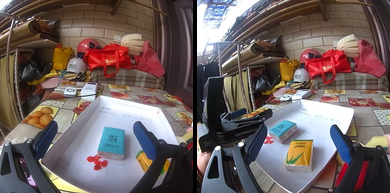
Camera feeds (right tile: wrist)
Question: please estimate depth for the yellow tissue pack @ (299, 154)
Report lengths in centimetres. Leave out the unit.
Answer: 15.0

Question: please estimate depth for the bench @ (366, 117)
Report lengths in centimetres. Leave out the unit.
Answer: 25.8

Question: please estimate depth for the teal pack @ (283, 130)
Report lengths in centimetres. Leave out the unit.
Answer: 23.1

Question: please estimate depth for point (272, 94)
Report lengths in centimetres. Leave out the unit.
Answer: 111.5

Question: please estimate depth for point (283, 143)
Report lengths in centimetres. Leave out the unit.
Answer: 21.9

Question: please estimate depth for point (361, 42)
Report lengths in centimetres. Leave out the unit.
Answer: 50.8

